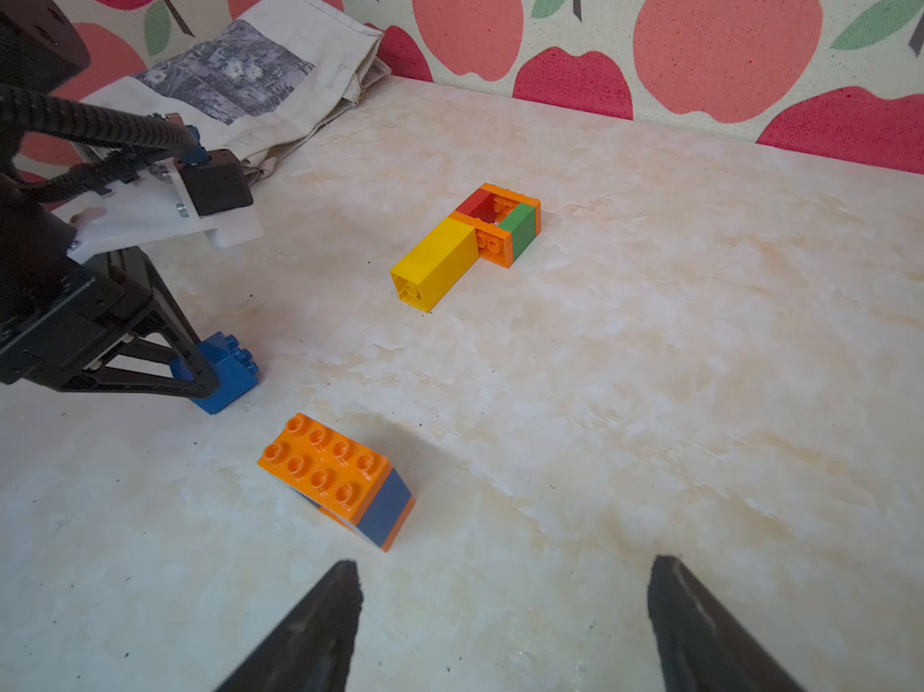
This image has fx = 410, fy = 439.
If this photo is mirrored horizontally, which side of the orange-and-blue block at (350, 481) will the green brick at (520, 221) be on, right or left? Answer: left
If the green brick at (520, 221) tows the blue brick at (232, 362) behind it, which way is the pair heading in the image, left or right? Answer: right
Suppose the image is mirrored top-to-bottom; is the green brick at (520, 221) then positioned lower in it than the blue brick at (232, 362)? Answer: yes
Would `dist(the green brick at (520, 221)) > dist(the orange-and-blue block at (350, 481))` evaluate to true, with dist measured from the camera? Answer: yes
If you cropped rows off the bottom of the photo one at a time, which of the orange-and-blue block at (350, 481) or the green brick at (520, 221) would disappear first? Answer: the orange-and-blue block
